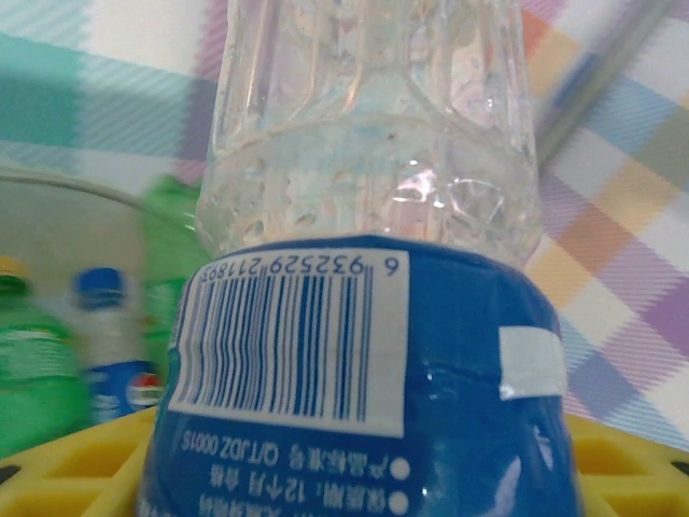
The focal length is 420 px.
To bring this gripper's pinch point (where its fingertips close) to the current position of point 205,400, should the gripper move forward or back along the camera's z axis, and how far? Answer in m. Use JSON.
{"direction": "back", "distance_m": 0.036}

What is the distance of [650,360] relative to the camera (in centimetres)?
64.3

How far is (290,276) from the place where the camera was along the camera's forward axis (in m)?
0.055

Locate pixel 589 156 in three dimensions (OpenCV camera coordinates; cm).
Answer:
(41.8, -17.2, 69.8)

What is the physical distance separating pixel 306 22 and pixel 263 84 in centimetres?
2.8

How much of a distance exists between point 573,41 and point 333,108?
0.666 metres

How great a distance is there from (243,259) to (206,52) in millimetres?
381

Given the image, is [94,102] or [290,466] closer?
[290,466]

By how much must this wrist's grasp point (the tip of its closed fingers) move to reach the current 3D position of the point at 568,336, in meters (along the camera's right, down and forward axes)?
(0.403, 0.099, 0.642)

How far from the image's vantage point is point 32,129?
35.3 cm

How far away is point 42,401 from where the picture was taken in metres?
0.190

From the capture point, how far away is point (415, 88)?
0.138m

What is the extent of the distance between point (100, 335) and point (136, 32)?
0.248m

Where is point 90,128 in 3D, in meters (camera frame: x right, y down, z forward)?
(-0.222, -0.118, 0.375)

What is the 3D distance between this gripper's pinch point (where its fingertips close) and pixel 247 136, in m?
0.081

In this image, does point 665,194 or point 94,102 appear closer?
point 94,102

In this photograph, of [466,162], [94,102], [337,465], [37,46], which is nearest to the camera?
[337,465]

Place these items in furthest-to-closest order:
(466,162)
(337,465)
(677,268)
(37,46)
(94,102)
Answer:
(677,268) > (94,102) > (37,46) > (466,162) > (337,465)

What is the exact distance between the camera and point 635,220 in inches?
25.65

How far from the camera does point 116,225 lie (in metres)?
0.311

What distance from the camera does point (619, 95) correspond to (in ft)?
2.168

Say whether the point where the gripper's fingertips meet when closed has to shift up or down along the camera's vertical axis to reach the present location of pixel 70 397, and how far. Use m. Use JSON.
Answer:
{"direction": "down", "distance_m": 0.032}

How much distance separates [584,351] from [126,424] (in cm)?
79.8

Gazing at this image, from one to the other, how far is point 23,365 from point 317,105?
7.08 inches

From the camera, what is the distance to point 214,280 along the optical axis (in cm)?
6.2

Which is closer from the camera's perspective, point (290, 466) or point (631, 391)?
point (290, 466)

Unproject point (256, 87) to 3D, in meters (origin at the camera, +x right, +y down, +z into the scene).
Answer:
(-0.025, -0.053, 0.129)
